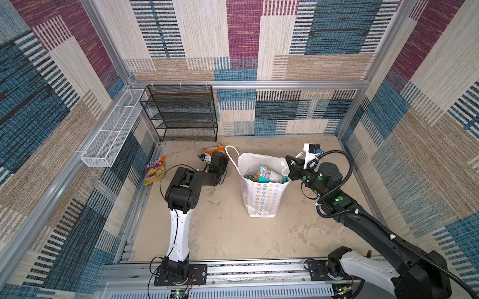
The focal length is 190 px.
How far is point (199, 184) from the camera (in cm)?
62.2
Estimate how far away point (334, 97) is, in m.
1.083
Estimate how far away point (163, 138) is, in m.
1.134
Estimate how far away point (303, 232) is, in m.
0.854
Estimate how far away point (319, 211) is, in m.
0.594
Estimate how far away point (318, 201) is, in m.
0.590
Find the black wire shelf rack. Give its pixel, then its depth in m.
(178, 113), 1.132 m
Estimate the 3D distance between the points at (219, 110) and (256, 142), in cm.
30.4
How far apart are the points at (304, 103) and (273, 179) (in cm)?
55.6
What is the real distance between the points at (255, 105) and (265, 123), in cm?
15.6
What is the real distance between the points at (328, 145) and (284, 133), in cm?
29.0
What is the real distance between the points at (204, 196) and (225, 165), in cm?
19.5
